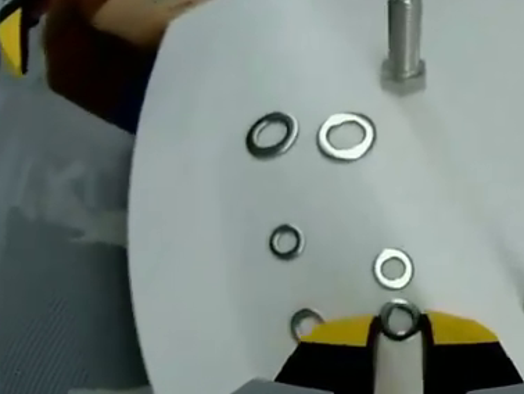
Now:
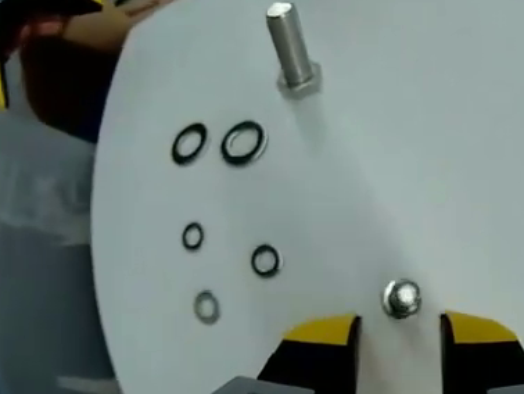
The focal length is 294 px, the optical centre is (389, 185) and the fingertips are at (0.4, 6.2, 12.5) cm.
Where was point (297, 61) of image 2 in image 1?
[408, 55]
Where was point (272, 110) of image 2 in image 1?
[373, 104]
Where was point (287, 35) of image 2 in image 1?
[407, 23]
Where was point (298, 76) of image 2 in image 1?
[405, 71]
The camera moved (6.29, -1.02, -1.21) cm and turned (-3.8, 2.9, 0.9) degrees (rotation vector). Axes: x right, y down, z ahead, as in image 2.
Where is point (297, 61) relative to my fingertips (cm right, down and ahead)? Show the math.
Same point in image 1: (408, 55)
Lens distortion: too large to triangulate
Estimated depth ≈ 17.4 cm
Right of the camera ≈ -6.0 cm
Down from the camera ≈ -8.1 cm
From the fingertips = (right, down, depth) − fingertips = (-6.0, -8.1, 17.4) − (0.4, 6.2, 12.5) = (-6.4, -14.3, 4.9) cm
Between the fingers? no
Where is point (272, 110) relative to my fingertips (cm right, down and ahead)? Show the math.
Same point in image 1: (373, 104)
Lens distortion: too large to triangulate
Estimated depth ≈ 19.3 cm
Right of the camera ≈ -8.3 cm
Down from the camera ≈ -5.4 cm
From the fingertips = (right, down, depth) − fingertips = (-8.3, -5.4, 19.3) − (0.4, 6.2, 12.5) = (-8.7, -11.6, 6.8) cm
Between the fingers? no
